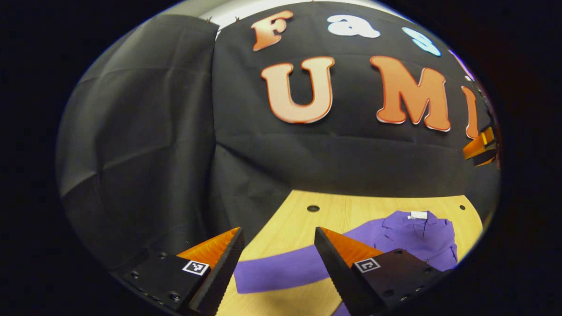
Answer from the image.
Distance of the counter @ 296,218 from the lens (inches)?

21.7

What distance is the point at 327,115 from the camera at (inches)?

22.8

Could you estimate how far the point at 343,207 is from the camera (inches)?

23.4

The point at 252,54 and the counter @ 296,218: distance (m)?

0.906

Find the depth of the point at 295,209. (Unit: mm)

618

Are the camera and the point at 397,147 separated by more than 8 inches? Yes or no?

Yes.

